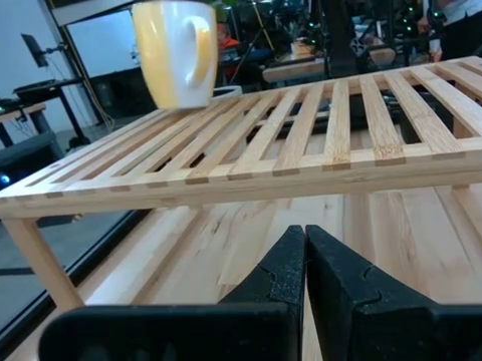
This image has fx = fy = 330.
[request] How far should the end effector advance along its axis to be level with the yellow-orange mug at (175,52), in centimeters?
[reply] 26 cm
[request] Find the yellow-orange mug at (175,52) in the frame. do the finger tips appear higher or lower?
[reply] lower
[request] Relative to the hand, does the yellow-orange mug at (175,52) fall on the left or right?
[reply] left
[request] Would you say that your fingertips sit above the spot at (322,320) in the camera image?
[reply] yes
